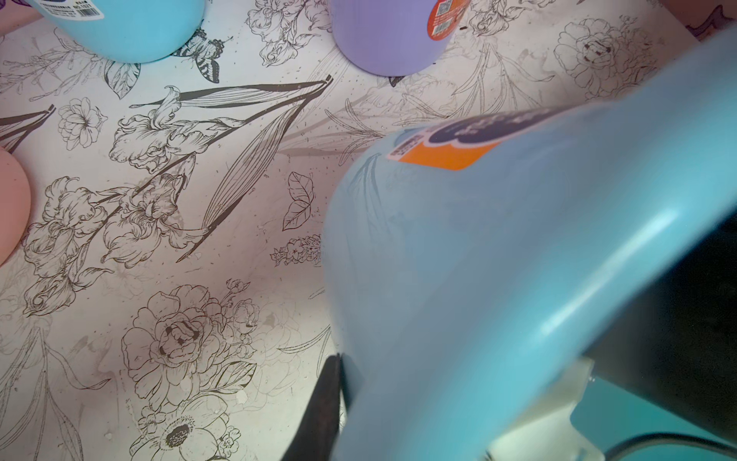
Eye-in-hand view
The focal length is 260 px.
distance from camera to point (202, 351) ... 10.4in
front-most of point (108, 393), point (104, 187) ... point (108, 393)
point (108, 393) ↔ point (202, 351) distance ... 3.7in
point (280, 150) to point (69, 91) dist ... 10.9in
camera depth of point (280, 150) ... 12.2in
